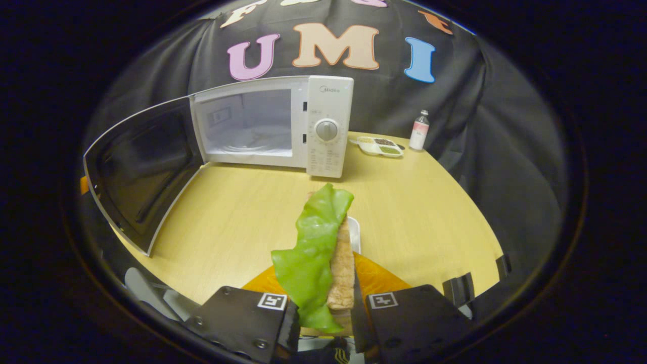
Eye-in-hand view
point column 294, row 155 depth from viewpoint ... 406 millimetres
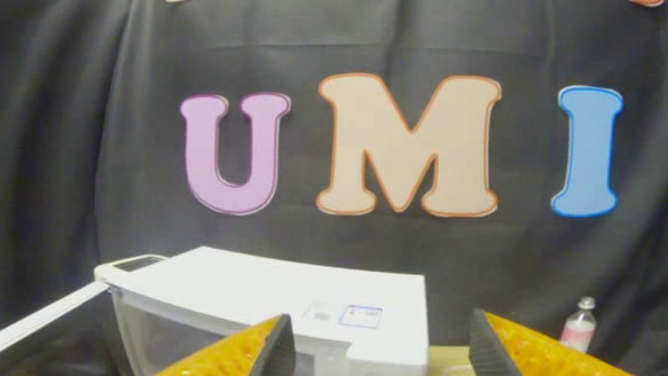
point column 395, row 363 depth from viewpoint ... 345 millimetres
